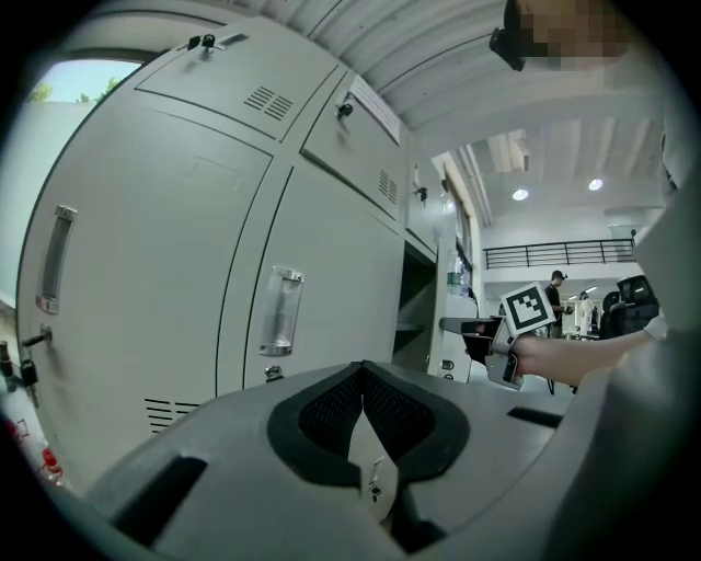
Input: How far is point (306, 218) to point (315, 299)? Measure in centimeters.
Output: 11.4 centimetres.
Input: What depth does the camera see point (306, 218) at? Measure in centimeters.
Output: 21.8 centimetres.
Input: Please give distance of point (410, 144) from point (498, 348). Measure in centimeters.
Output: 63.6 centimetres.
Input: Of the two, point (410, 144) and point (498, 348), which is closest to the camera?
Output: Point (498, 348).
Input: How much extra depth does point (414, 156) have over point (272, 407)? Measure in centimeters.
Output: 41.3 centimetres.
Input: From the camera, how far is point (331, 347)? Measure in centimeters.
Output: 24.0 centimetres.
